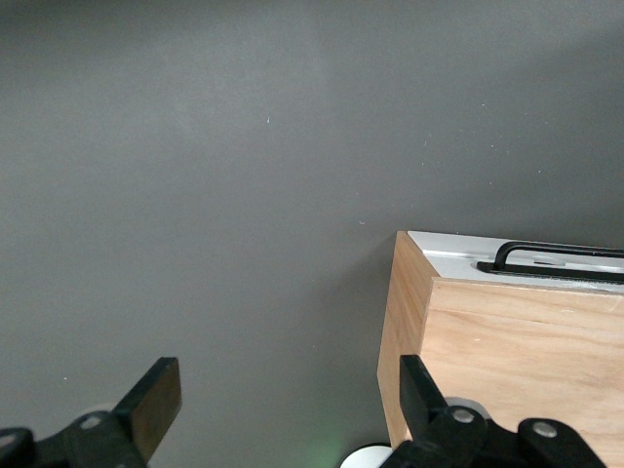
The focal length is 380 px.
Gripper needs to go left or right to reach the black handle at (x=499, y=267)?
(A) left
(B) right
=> B
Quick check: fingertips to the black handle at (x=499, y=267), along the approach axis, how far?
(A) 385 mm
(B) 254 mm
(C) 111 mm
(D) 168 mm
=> B
